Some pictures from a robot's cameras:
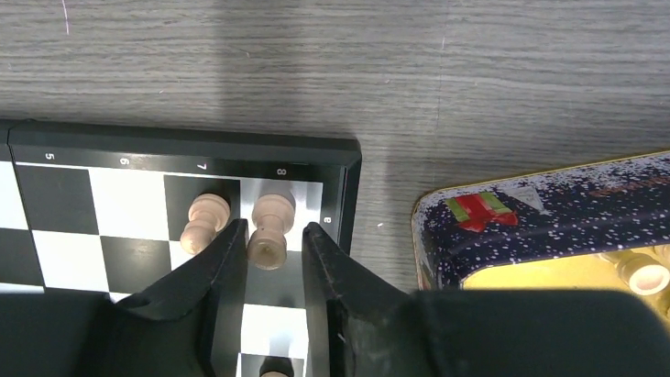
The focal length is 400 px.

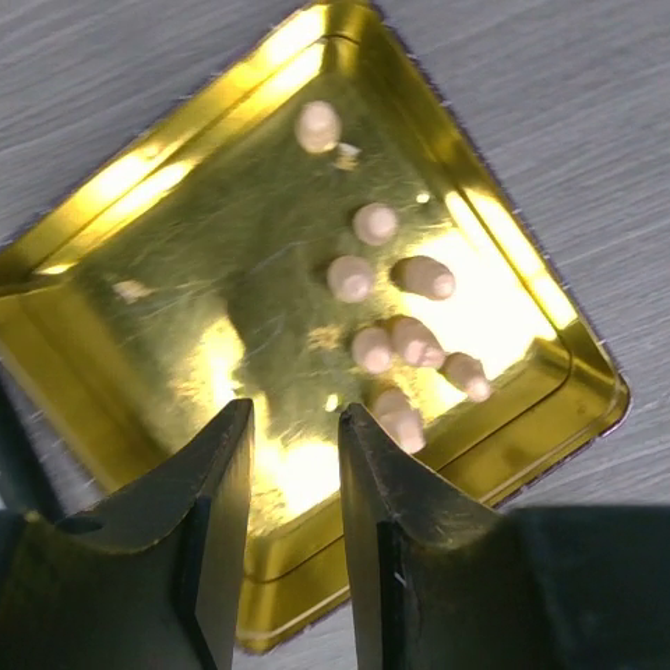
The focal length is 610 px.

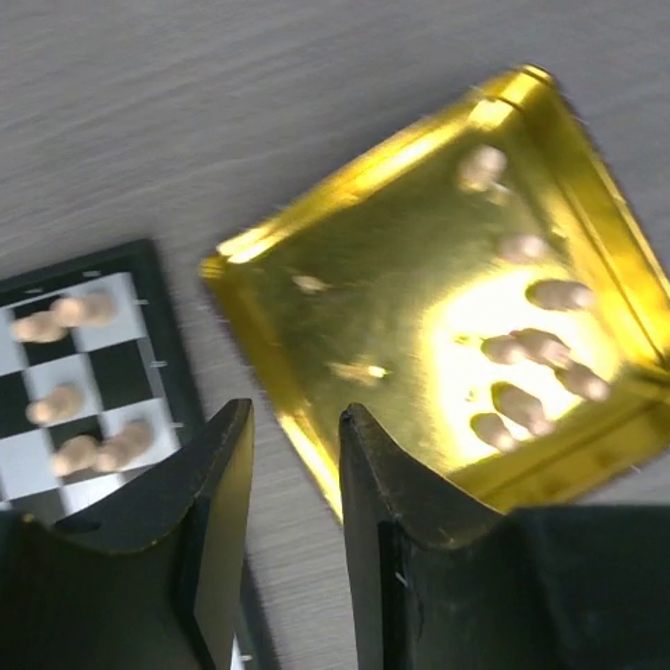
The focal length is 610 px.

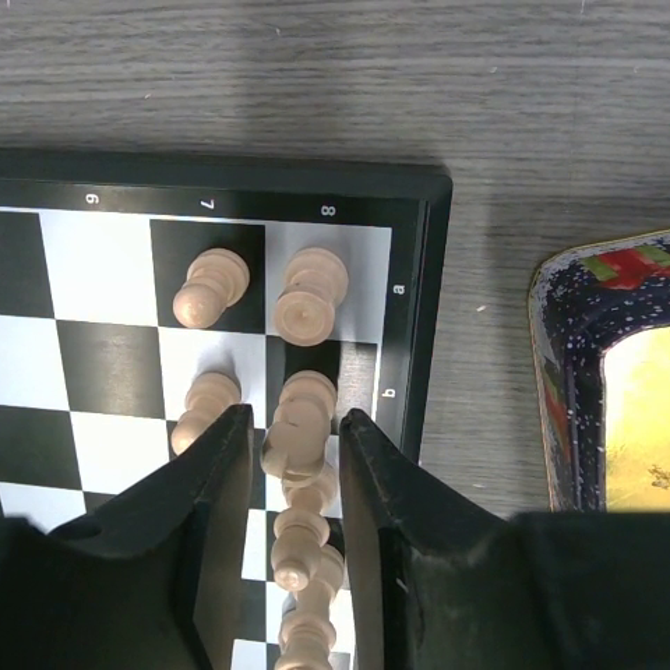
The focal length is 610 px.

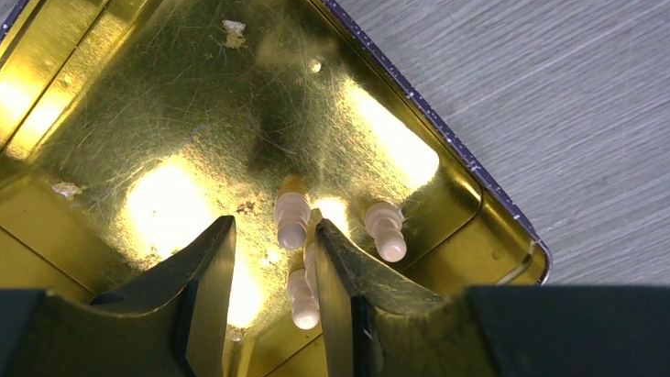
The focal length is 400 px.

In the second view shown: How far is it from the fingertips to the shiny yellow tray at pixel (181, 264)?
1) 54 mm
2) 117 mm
2
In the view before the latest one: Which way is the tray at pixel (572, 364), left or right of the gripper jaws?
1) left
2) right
2
